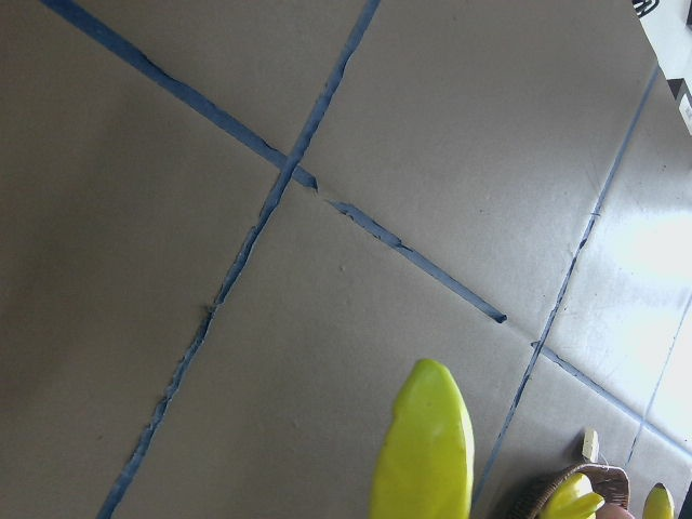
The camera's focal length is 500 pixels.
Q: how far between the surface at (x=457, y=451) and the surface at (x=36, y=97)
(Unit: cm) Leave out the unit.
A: 25.5
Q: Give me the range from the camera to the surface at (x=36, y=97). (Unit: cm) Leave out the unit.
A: 25.1
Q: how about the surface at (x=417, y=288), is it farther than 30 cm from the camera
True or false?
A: True.
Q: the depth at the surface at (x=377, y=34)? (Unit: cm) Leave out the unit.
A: 37.0
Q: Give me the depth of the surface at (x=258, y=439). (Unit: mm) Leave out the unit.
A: 371
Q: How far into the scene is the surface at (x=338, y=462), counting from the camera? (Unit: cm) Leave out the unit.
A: 42.4
